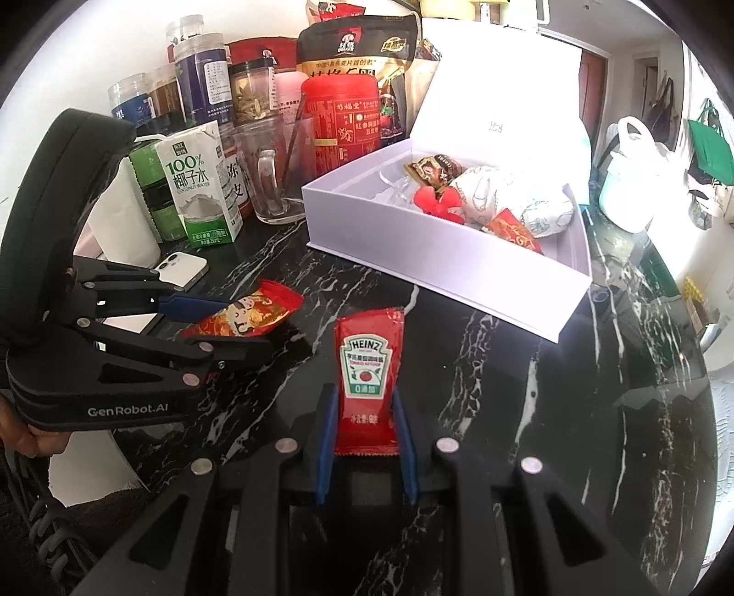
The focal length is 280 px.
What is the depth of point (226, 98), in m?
0.21
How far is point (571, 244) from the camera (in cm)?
19.1
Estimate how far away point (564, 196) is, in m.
0.20
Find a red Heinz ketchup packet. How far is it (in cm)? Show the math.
Position in the image: (368, 338)
Endpoints: (340, 382), (395, 382)
Size in pixels = 395 - 340 = 55 px
Physical size: about 2.5 cm
Depth = focal length * physical size / size in pixels = 280 * 2.5 / 55 = 12.7 cm
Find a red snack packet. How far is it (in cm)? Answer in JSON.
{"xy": [253, 315], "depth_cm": 16.2}
